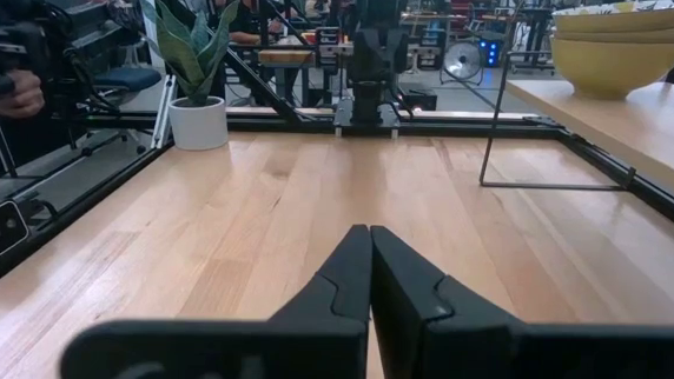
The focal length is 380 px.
The nearer to the camera, of the surface at <524, 204> and the surface at <147, 165>, is the surface at <524, 204>.
Taking depth into account, the surface at <549, 98> and the surface at <524, 204> are 171 millimetres apart.
The camera sees the surface at <369, 243> at a depth of 91 millimetres.
In this image, the depth of the surface at <614, 283> is roughly 387 millimetres.
Measured in 3D, the distance from the surface at <147, 165> to the surface at <614, 283> is 651 millimetres.
Of the surface at <489, 34> and the surface at <197, 178>, the one nearer the lens is the surface at <197, 178>.
